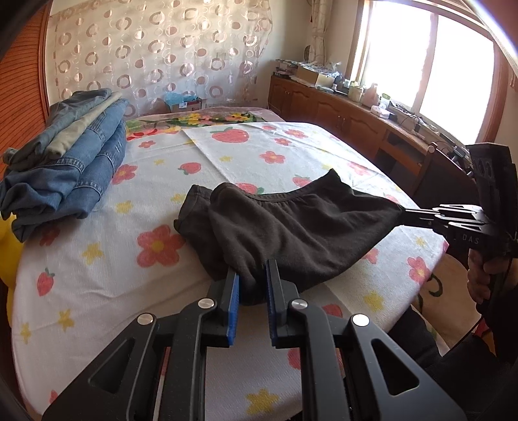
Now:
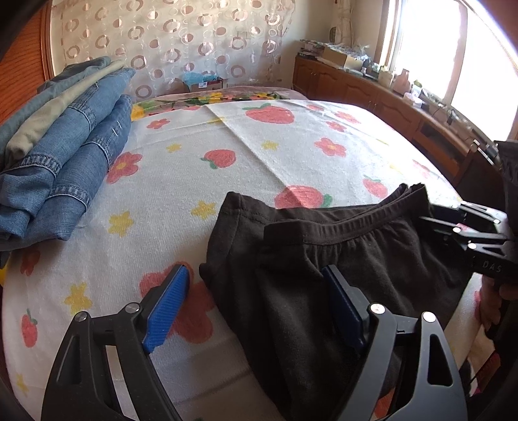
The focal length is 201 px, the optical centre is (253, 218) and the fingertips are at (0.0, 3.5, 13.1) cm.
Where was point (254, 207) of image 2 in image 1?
[207, 192]
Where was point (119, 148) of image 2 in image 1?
[120, 161]
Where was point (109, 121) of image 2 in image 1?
[113, 140]
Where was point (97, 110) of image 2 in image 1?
[106, 132]
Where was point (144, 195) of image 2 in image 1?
[140, 191]
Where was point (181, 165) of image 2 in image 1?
[164, 173]
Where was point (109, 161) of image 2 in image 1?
[114, 169]
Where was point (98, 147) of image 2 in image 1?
[107, 159]
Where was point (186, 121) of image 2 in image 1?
[168, 143]
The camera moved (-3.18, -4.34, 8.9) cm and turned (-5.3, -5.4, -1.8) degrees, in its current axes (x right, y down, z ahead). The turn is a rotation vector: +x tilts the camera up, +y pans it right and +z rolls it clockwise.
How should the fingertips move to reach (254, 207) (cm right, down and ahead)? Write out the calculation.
In image 1: (207, 192)
Lens distortion: small
With the camera's turn undone = (207, 192) rotated by (5.3, 5.4, 1.8) degrees = (227, 172)
Parallax in y = 172 - 207 = -35 px
Pixels from centre = 172 - 218 = -46 px
Depth = (focal length * move down - pixels from centre * move ahead) / parallax = (201 * (-4.34) - (-46) * 8.9) / (-35) = (-872.34 - (-409.4)) / (-35) = -462.94 / (-35) = 13.2 cm
Right of the camera = (x - centre x) * depth / focal length = (254 - 253) * 13.2 / 201 = 0.1 cm
Down from the camera = (y - centre y) * depth / focal length = (207 - 218) * 13.2 / 201 = -0.7 cm
Offset = (right, down, depth) - fingertips = (0.1, -0.7, 13.2) - (0.0, 3.5, 13.1) = (0.1, -4.2, 0.1) cm
Would the fingertips close on that exact spot? no
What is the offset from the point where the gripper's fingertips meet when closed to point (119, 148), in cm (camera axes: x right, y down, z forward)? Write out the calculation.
In image 1: (120, 161)
Lens distortion: too large to triangulate
Depth by eye ≈ 19.6 cm
Right of the camera ≈ -16.6 cm
Down from the camera ≈ -8.6 cm
Offset = (right, down, depth) - fingertips = (-16.6, -8.6, 19.6) - (0.0, 3.5, 13.1) = (-16.6, -12.1, 6.5) cm
Would the fingertips close on that exact spot? no
